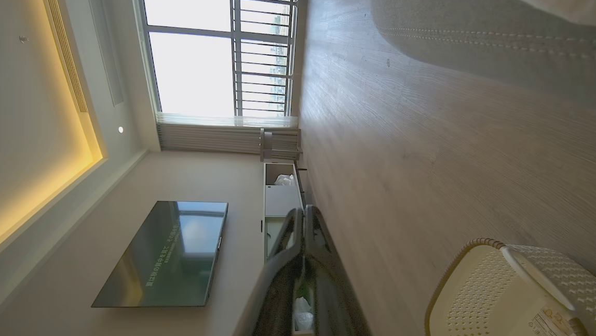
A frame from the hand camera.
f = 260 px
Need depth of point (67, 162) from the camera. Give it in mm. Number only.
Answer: 2986
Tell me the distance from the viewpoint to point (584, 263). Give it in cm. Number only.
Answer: 37.7
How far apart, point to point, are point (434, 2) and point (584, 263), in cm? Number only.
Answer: 46.1
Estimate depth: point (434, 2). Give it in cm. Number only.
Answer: 23.2
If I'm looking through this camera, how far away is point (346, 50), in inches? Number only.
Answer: 66.9
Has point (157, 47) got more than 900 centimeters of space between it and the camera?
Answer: no
